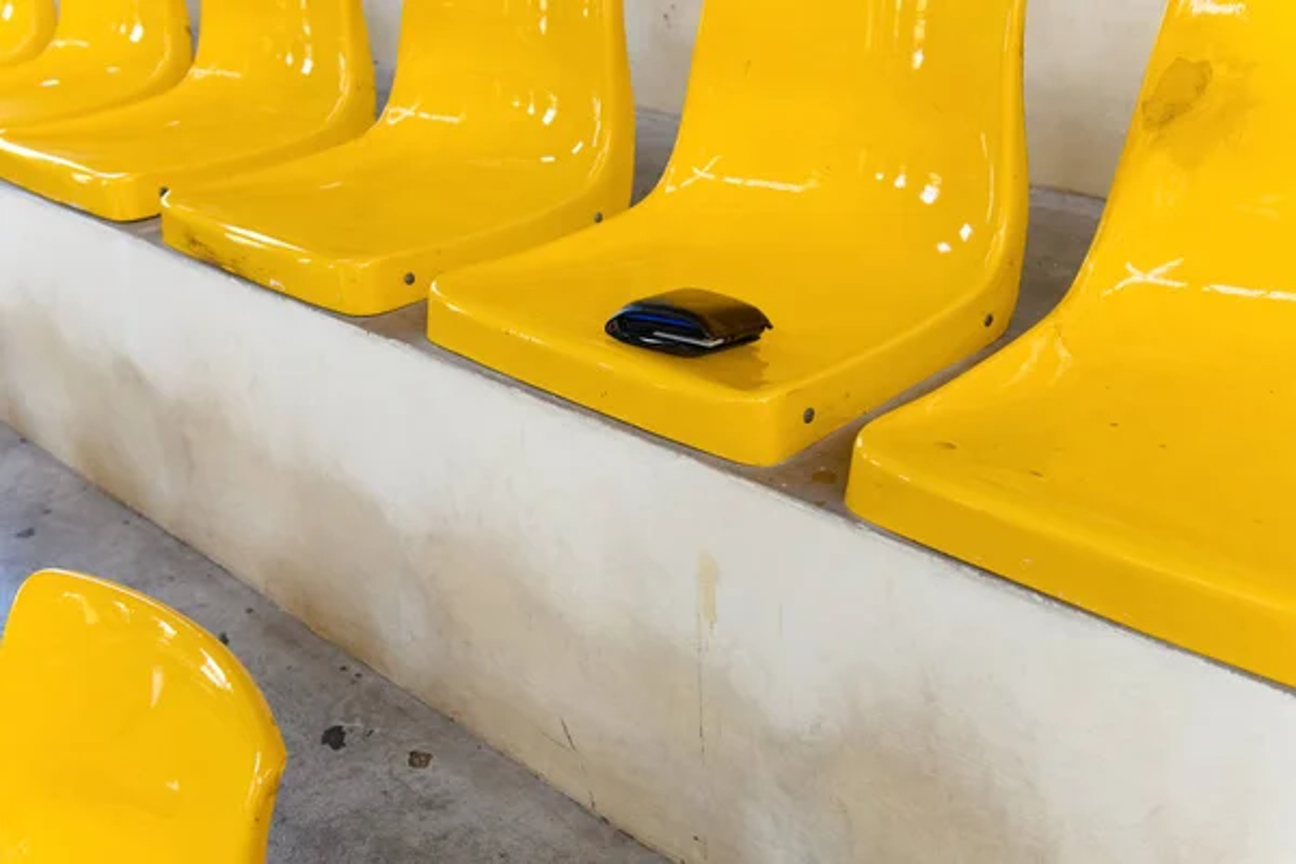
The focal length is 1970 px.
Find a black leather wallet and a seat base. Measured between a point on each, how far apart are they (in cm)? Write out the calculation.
Black leather wallet: at (687, 322), depth: about 130.6 cm
Seat base: at (726, 387), depth: about 128.2 cm
Gap in the image plane: about 5.0 cm
Depth gap = 130.6 - 128.2 = 2.4 cm
Total distance = sqrt(gap in the image plane^2 + depth gap^2) = sqrt(5.0^2 + 2.4^2) = 5.5 cm
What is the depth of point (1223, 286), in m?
1.308
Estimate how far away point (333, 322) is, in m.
1.558
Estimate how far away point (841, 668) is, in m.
1.275
